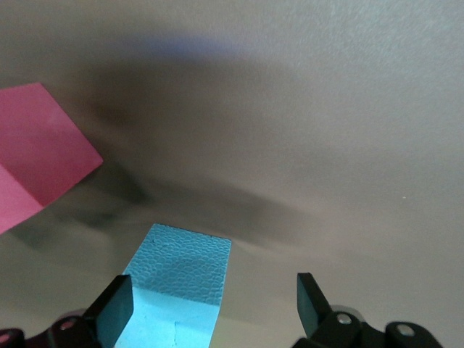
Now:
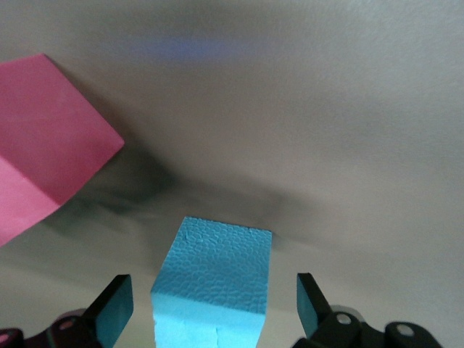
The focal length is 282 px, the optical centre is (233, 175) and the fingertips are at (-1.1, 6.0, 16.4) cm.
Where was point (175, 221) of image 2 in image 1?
[145, 229]
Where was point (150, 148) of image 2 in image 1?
[126, 166]
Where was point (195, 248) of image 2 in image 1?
[161, 250]
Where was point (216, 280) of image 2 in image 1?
[178, 276]
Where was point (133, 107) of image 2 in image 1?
[114, 131]
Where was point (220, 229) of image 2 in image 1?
[185, 235]
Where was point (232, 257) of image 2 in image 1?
[194, 258]
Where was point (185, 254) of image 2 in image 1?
[151, 254]
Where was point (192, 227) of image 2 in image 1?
[160, 232]
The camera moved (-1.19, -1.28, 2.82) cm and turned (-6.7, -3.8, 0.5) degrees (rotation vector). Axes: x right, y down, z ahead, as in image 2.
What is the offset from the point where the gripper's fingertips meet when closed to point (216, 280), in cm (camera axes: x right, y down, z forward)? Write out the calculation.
In image 1: (178, 276)
Lens distortion: small
Corrected for the turn = (178, 276) rotated by (6.7, 3.8, -0.5) degrees = (199, 240)
Parallax in y = 240 - 280 = -40 px
Pixels from centre = 240 - 175 = 65 px
Depth = (focal length * move down - pixels from centre * move ahead) / parallax = (282 * (-1.28) - 65 * 2.82) / (-40) = (-360.96 - 183.3) / (-40) = -544.26 / (-40) = 13.6 cm
Right of the camera = (x - centre x) * depth / focal length = (216 - 233) * 13.6 / 282 = -0.8 cm
Down from the camera = (y - centre y) * depth / focal length = (280 - 175) * 13.6 / 282 = 5.1 cm
Offset = (right, down, depth) - fingertips = (-0.8, 5.1, 13.6) - (-1.1, 6.0, 16.4) = (0.3, -0.9, -2.8) cm
Is that point where the fingertips would close? maybe
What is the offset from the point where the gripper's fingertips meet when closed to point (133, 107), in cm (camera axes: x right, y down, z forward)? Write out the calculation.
In image 1: (114, 131)
Lens distortion: small
Corrected for the turn = (114, 131) rotated by (6.7, 3.8, -0.5) degrees = (132, 99)
Parallax in y = 99 - 107 = -8 px, too small to triangulate
Depth: about 14.7 cm
Right of the camera = (x - centre x) * depth / focal length = (133 - 233) * 14.7 / 282 = -5.2 cm
Down from the camera = (y - centre y) * depth / focal length = (107 - 175) * 14.7 / 282 = -3.5 cm
Offset = (right, down, depth) - fingertips = (-5.2, -3.5, 14.7) - (-1.1, 6.0, 16.4) = (-4.1, -9.5, -1.7) cm
Is that point where the fingertips would close? no
